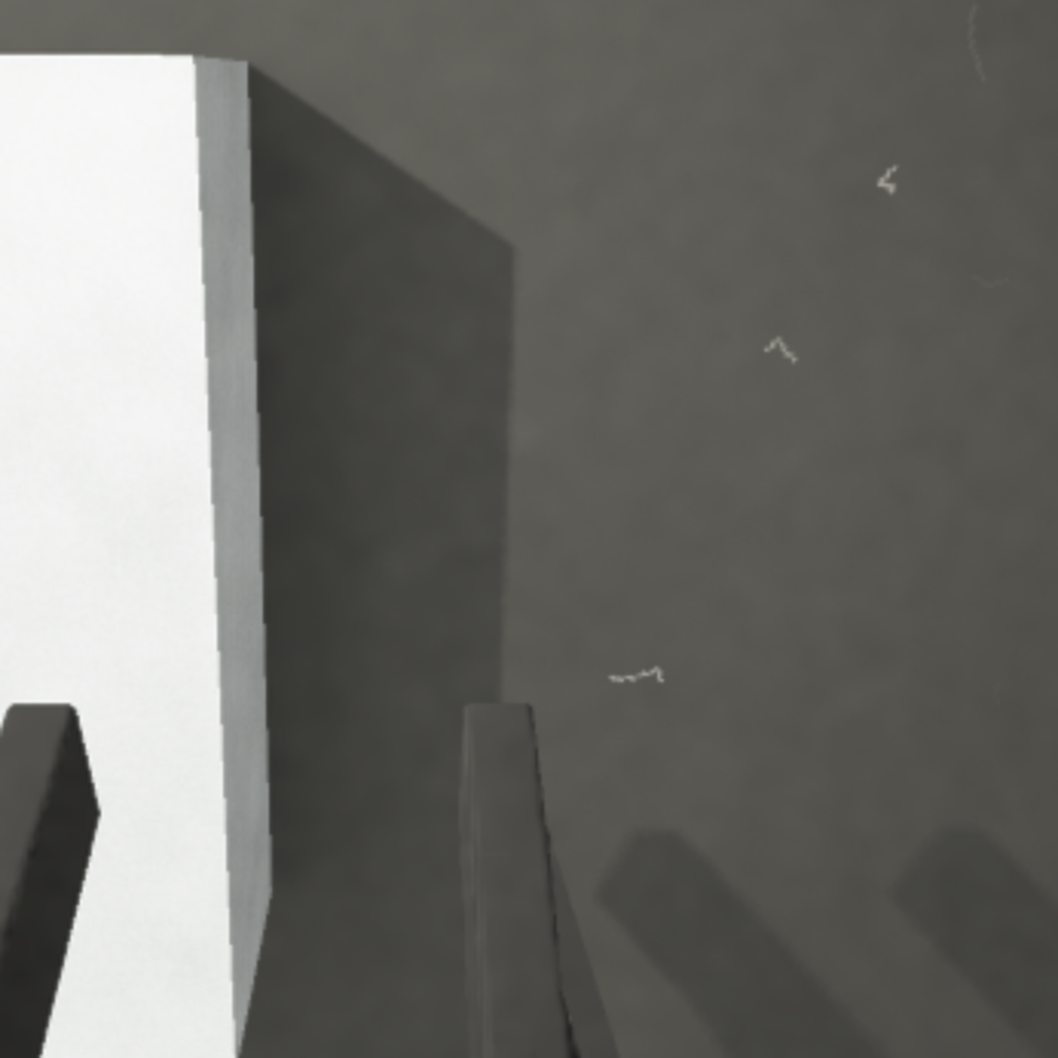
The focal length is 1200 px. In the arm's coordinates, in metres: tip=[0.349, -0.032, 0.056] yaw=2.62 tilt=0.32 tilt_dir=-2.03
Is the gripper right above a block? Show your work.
Block: pixel (44, 487)
Going straight down, the gripper lands at: (332, 512)
Offset right in the picture ≈ -0.036 m
Offset up in the picture ≈ 0.020 m
Picture right, in the arm's axes = (cos(yaw), sin(yaw)) = (cos(2.62), sin(2.62)) = (-0.867, 0.498)
Picture up, in the arm's axes = (-sin(yaw), cos(yaw)) = (-0.498, -0.867)
Move = offset right × picture right + offset up × picture up = -0.036 × (-0.867, 0.498) + 0.020 × (-0.498, -0.867) = (0.021, -0.035) m
Goal = tip + move = (0.349, -0.032) + (0.021, -0.035) = (0.370, -0.067) m
Distance to move = √(0.021² + (-0.035)²) = 0.041 m
Lined up (within 0.02 m)? 0.041 ≥ 0.02, so no
